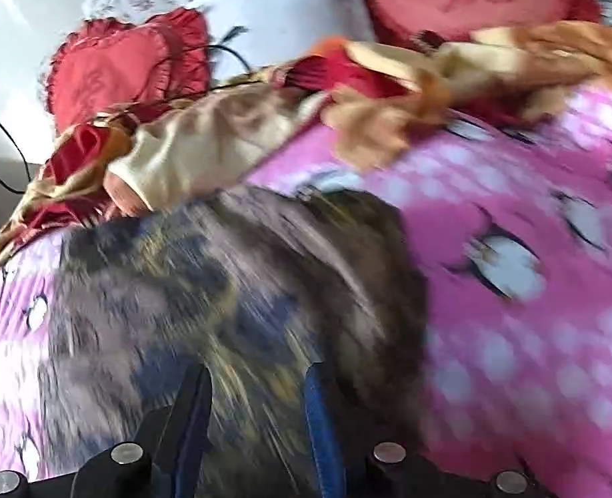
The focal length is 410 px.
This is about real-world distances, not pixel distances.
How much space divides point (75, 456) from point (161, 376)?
74mm

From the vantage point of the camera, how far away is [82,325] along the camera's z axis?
7.93 inches

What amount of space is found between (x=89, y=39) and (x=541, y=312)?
0.907 metres

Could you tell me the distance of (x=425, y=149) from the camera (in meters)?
0.266

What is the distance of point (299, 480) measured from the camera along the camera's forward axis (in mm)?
132

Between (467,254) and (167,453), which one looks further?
(467,254)

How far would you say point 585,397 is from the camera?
0.151m

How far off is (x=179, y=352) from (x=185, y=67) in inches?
22.66

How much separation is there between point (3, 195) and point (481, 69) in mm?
1824

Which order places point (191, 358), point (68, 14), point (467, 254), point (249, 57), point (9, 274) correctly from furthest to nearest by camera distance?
point (68, 14)
point (249, 57)
point (9, 274)
point (467, 254)
point (191, 358)

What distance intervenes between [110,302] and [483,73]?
34.6 centimetres

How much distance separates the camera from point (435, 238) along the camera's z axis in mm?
220

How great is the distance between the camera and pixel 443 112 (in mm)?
284

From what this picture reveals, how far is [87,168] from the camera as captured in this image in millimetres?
363

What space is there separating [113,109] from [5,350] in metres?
0.340

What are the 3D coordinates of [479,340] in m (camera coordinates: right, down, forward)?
(0.087, 0.044, 0.188)

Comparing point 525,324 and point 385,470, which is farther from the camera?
point 525,324

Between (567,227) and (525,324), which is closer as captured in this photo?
(525,324)

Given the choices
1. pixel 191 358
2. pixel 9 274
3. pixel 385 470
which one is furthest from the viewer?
pixel 9 274

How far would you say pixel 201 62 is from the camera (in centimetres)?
61.3

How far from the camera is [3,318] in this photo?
0.339 m

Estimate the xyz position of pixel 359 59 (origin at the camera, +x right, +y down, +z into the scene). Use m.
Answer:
(0.049, -0.161, 0.322)

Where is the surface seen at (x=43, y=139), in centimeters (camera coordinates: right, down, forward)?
(-94.9, -41.9, 124.9)
